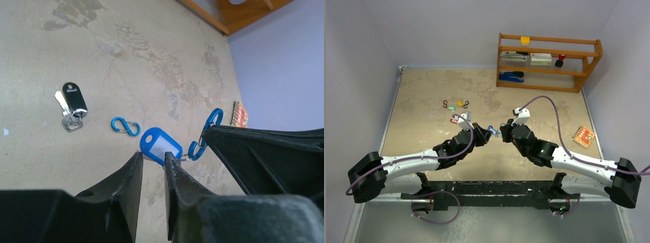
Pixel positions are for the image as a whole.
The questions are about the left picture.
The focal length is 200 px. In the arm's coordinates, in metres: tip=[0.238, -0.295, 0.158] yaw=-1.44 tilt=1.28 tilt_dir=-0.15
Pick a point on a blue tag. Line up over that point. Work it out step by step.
Blue tag: at (161, 145)
Spot straight below the gripper: (153, 156)
Error right in the picture ≈ -0.001 m
Error up in the picture ≈ 0.006 m
Picture right, in the arm's axes = (cos(yaw), sin(yaw)) = (cos(-1.44), sin(-1.44)) = (0.130, -0.991)
Picture up, in the arm's axes = (-sin(yaw), cos(yaw)) = (0.991, 0.130)
Move = error right × picture right + error up × picture up = -0.001 × (0.130, -0.991) + 0.006 × (0.991, 0.130) = (0.006, 0.002) m
Goal = tip + move = (0.238, -0.295) + (0.006, 0.002) = (0.244, -0.293) m
Distance to move = √(0.006² + 0.002²) = 0.006 m
Lined up before moving (within 0.02 m)? 0.006 < 0.02, so yes
